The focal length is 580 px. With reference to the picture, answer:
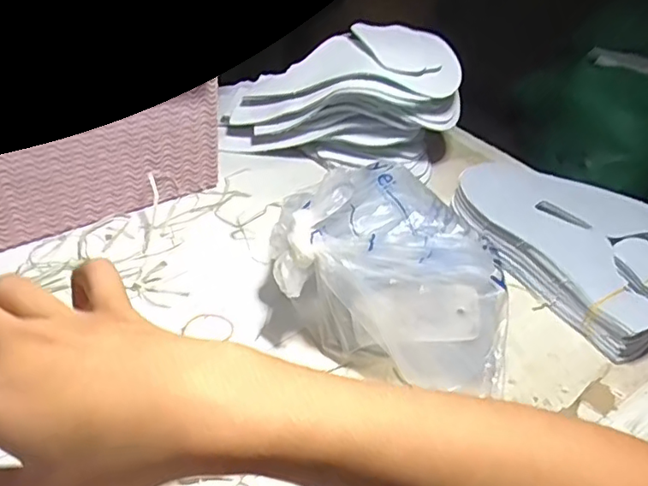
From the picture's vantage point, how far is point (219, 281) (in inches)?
22.34

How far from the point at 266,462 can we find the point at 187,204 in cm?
48.1

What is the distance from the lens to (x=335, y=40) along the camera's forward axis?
748 mm

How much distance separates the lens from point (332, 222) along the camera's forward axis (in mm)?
535

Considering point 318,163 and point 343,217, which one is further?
point 318,163

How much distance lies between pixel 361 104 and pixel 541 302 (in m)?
0.305

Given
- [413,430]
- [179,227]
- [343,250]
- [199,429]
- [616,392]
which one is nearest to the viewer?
[199,429]

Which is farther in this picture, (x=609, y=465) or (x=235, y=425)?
(x=609, y=465)

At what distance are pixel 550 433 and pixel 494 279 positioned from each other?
8.96 inches

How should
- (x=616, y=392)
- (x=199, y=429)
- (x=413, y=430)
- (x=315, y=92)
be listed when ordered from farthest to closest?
(x=315, y=92), (x=616, y=392), (x=413, y=430), (x=199, y=429)

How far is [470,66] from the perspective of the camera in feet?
8.891

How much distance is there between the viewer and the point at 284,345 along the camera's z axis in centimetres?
51.0

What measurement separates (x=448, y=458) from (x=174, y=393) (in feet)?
0.373

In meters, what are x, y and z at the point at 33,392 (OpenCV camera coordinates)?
(-0.115, 0.059, 0.232)

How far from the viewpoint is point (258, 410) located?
224 millimetres

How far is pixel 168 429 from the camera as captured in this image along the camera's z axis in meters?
0.218

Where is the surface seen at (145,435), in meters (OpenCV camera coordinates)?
(-0.067, 0.072, 0.217)

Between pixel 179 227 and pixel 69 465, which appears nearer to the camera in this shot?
pixel 69 465

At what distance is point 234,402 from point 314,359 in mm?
284

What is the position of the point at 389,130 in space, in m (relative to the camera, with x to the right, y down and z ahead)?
(0.080, -0.139, 0.718)

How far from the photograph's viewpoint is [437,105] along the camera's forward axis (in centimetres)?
71.3

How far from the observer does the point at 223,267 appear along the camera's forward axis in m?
0.587

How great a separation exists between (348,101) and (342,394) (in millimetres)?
510
